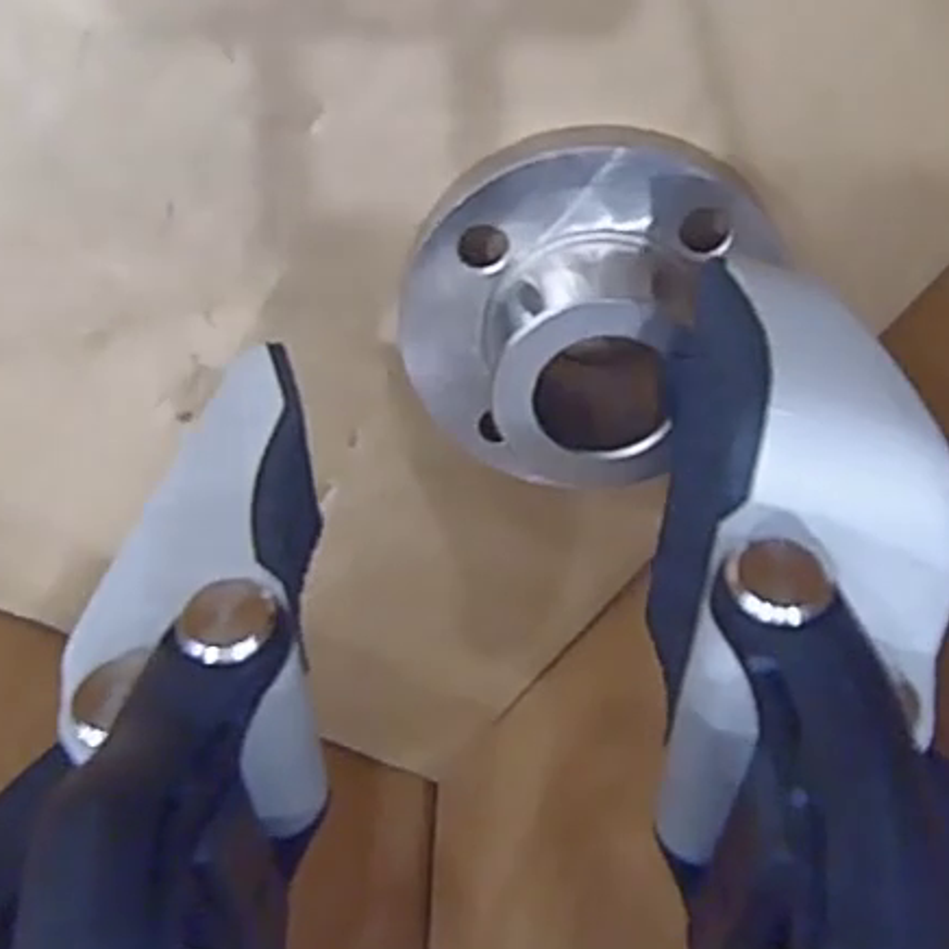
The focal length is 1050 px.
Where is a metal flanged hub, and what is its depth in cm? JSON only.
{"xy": [547, 299], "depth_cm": 13.6}
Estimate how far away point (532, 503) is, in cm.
17.3
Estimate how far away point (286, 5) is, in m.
0.13
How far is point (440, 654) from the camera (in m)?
0.19
